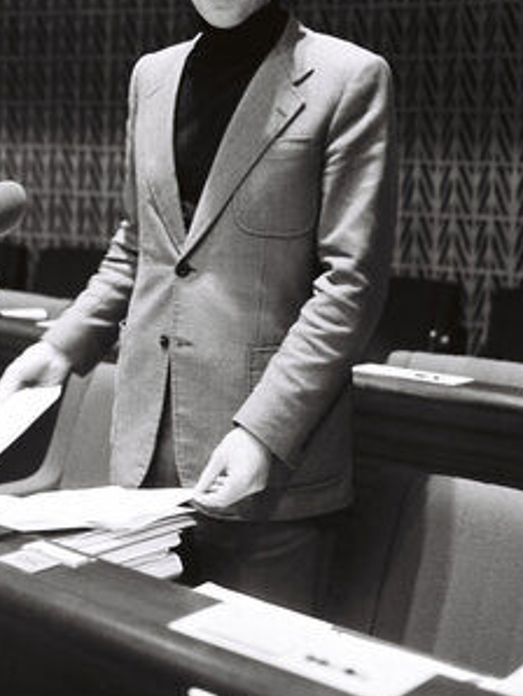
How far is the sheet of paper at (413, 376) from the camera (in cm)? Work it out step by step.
Endpoints: (354, 369), (473, 382)
Physical size ≈ 31.5 cm
Apparent size = √((473 − 354)² + (382 − 369)²) = 120 px
Focal length ≈ 1250 px
Distance from the camera = focal length × physical size / apparent size = 1250 × 31.5 / 120 = 328.1 cm
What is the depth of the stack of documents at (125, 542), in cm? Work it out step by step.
Endpoints: (64, 549), (191, 516)
Physical size ≈ 14.0 cm
Apparent size = √((191 − 64)² + (549 − 516)²) = 131 px
Distance from the camera = focal length × physical size / apparent size = 1250 × 14.0 / 131 = 133.6 cm
